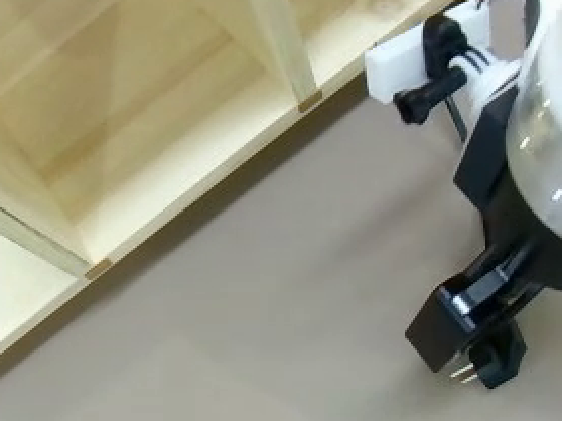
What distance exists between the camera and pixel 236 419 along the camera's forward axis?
20.05 inches

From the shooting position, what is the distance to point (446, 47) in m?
0.338

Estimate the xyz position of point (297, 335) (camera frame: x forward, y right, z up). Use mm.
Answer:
(523, 13, -90)

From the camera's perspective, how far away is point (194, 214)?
0.568m

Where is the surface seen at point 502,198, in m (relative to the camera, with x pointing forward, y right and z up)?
(0.318, 0.099, 0.006)

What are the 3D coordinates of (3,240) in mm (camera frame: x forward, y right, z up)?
(538, -215, -22)

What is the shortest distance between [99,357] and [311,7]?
0.312 meters

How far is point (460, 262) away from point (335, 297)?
3.71 inches

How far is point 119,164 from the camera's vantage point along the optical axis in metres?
0.520

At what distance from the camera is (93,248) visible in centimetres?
50.0

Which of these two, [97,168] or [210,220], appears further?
[210,220]

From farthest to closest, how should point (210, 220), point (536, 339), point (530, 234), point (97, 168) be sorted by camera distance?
point (210, 220), point (97, 168), point (536, 339), point (530, 234)

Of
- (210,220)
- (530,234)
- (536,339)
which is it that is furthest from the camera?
(210,220)

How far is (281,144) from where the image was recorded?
57.4 cm

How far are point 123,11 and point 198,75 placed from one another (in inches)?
3.70

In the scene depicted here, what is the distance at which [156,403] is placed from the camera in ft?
1.720

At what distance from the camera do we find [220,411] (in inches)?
20.24

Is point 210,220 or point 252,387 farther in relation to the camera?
point 210,220

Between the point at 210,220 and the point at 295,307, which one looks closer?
the point at 295,307

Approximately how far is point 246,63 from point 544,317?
0.919 feet

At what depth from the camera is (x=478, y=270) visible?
342 millimetres

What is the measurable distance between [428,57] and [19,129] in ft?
1.118

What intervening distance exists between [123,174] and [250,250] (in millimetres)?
112
